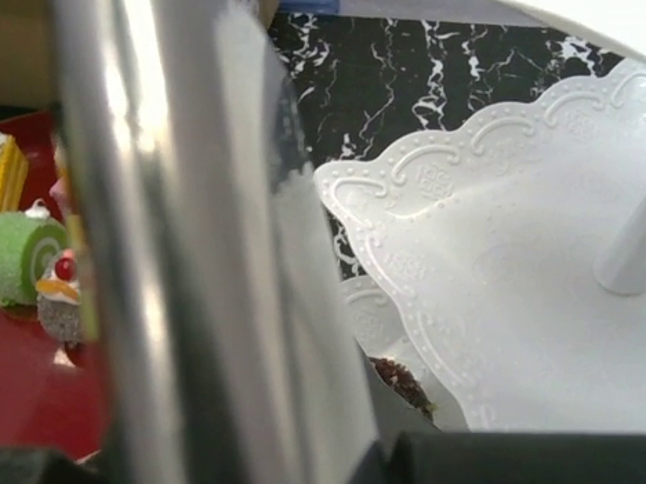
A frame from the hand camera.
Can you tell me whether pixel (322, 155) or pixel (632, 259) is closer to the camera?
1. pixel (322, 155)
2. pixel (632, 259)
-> 2. pixel (632, 259)
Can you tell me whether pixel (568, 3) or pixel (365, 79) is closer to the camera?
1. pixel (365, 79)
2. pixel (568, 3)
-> 2. pixel (568, 3)
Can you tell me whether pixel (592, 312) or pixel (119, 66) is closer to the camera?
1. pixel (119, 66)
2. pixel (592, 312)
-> 1. pixel (119, 66)
